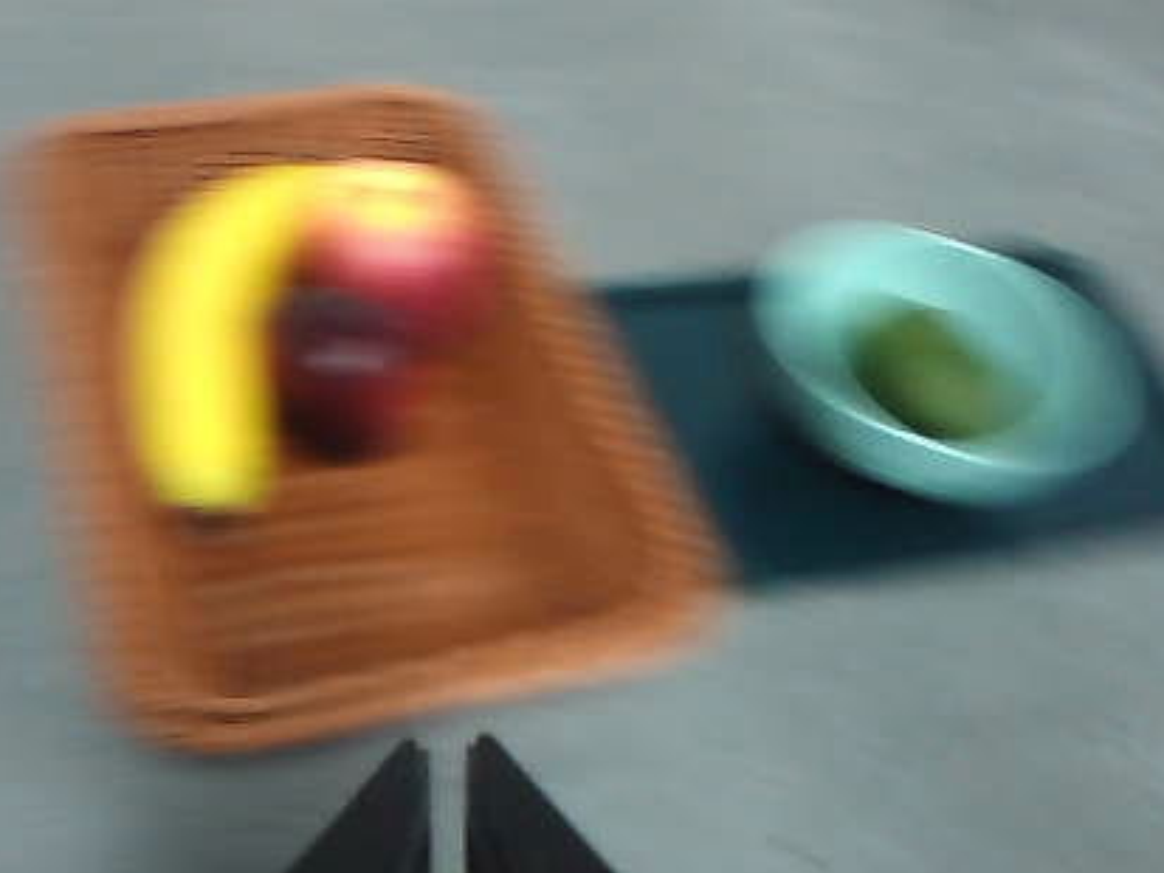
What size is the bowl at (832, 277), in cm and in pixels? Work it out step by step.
Physical span ≈ 16.9 cm
Edge pixels: (754, 306), (1133, 432)
Span in pixels = √((1133 - 754)² + (432 - 306)²) = 399 px
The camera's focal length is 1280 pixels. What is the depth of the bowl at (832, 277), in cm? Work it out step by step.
Distance from the camera = focal length · physical span / span in pixels = 1280 · 16.9 / 399 = 54.2 cm
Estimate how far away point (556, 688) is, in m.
0.454
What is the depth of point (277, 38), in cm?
69.1
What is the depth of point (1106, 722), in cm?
46.3
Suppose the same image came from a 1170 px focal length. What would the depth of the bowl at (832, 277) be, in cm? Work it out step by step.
Distance from the camera = focal length · physical span / span in pixels = 1170 · 16.9 / 399 = 49.6 cm
